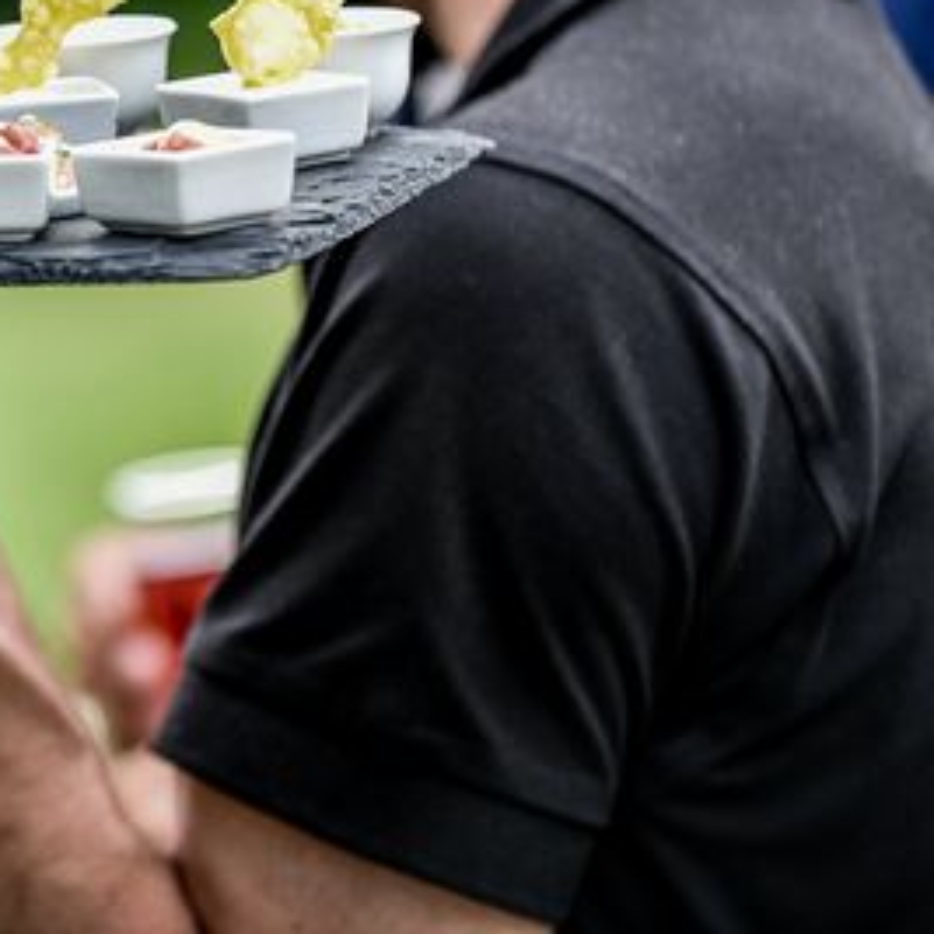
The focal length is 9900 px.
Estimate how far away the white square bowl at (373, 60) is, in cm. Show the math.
Edge pixels: (372, 6), (372, 125)
Real size ≈ 4.1 cm
Apparent size = 125 - 6 = 119 px
Distance from the camera = focal length · real size / apparent size = 9900 · 4.1 / 119 = 341.1 cm
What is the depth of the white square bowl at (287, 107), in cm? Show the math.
Edge pixels: (161, 118), (369, 116)
Real size ≈ 7.0 cm
Apparent size = √((369 - 161)² + (118 - 116)²) = 208 px
Distance from the camera = focal length · real size / apparent size = 9900 · 7.0 / 208 = 333.2 cm
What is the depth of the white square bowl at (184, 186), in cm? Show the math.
Edge pixels: (74, 178), (295, 178)
Real size ≈ 7.2 cm
Apparent size = 295 - 74 = 221 px
Distance from the camera = focal length · real size / apparent size = 9900 · 7.2 / 221 = 322.5 cm
